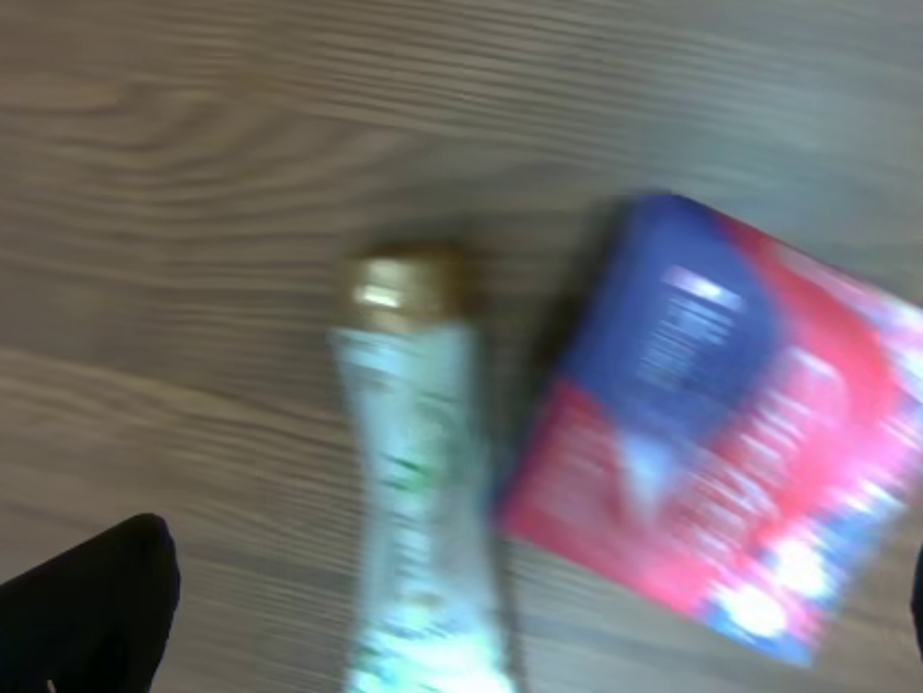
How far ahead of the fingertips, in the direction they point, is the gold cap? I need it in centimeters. about 14.8 centimetres
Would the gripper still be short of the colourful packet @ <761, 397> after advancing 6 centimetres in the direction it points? yes
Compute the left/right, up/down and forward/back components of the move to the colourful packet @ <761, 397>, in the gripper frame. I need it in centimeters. right 7.3 centimetres, down 5.2 centimetres, forward 11.9 centimetres
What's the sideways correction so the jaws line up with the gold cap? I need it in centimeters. left 4.3 centimetres
